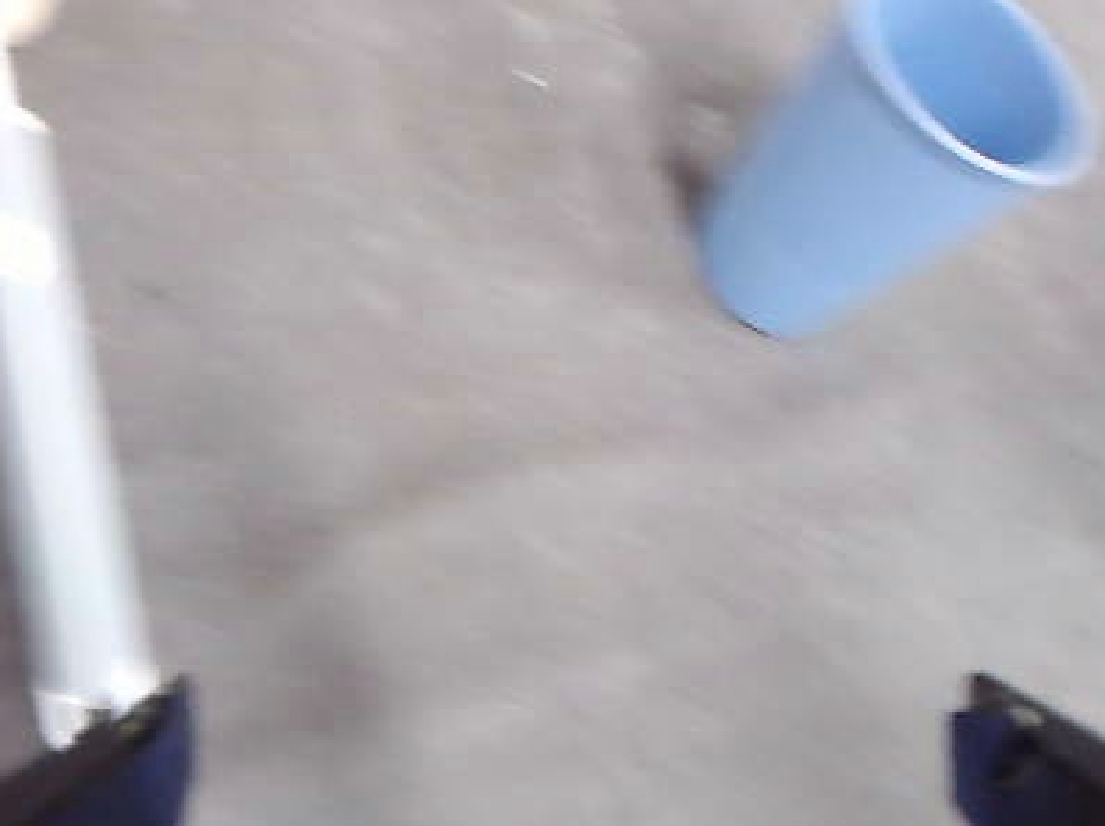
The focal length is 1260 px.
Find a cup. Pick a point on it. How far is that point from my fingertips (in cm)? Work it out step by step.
Where the fingertips would meet: pixel (577, 721), depth ≈ 13.3 cm
Cup: pixel (819, 198), depth ≈ 36.9 cm
Ahead = object depth - fingertip depth = 36.9 - 13.3 = 23.6 cm
Right of the fingertips ≈ 7.0 cm
Down from the fingertips ≈ -10.5 cm
Total distance = √(ahead² + right² + down²) = √(23.6² + 7.0² + (-10.5)²) = 26.8 cm
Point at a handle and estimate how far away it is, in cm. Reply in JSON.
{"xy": [9, 229], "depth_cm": 29.9}
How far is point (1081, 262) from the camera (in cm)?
54.0
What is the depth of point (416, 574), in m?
0.329
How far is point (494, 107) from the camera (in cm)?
42.3
